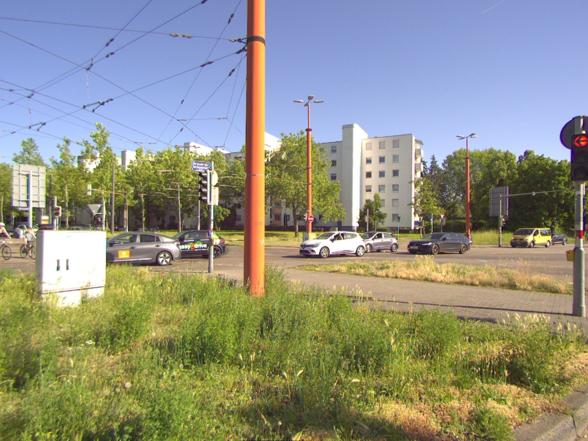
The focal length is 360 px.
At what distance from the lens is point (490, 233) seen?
181 ft

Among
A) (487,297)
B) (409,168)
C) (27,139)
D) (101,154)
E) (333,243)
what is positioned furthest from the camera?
(409,168)

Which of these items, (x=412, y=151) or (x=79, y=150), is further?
(x=412, y=151)

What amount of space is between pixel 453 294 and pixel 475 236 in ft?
167

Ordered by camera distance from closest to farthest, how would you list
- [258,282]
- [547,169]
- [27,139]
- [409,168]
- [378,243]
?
[258,282] < [378,243] < [27,139] < [547,169] < [409,168]

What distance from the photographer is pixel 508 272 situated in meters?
10.7

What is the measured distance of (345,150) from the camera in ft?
236

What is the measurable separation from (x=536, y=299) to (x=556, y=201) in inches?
2651

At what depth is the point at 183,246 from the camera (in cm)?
1607

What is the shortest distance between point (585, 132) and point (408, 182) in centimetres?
6627

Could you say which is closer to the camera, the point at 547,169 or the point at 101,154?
the point at 101,154

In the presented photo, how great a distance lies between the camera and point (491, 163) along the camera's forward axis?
77.5 meters

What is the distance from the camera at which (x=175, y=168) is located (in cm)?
5394

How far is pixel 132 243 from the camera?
14982 millimetres

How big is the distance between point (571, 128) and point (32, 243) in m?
10.1

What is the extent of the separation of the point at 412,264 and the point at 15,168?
30780 millimetres

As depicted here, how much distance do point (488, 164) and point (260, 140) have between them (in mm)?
85574

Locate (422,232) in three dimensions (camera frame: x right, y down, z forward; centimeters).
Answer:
(2067, 182, 5950)

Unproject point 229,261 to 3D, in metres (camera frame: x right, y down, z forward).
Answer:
(-2.92, 1.77, 16.21)

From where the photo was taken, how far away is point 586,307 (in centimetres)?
739

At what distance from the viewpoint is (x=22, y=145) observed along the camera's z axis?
53.2 meters

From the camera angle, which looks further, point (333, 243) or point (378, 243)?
point (378, 243)

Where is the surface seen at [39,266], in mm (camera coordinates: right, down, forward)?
(-4550, 785, 6210)
